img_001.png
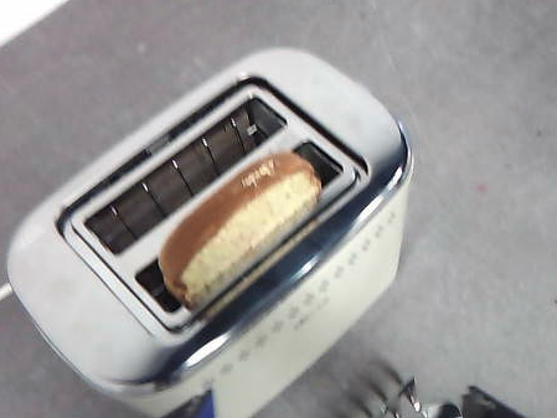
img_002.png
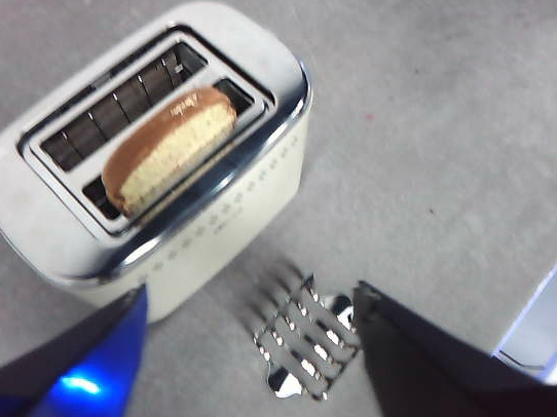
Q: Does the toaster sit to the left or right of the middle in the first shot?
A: left
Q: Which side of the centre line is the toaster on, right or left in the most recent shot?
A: left
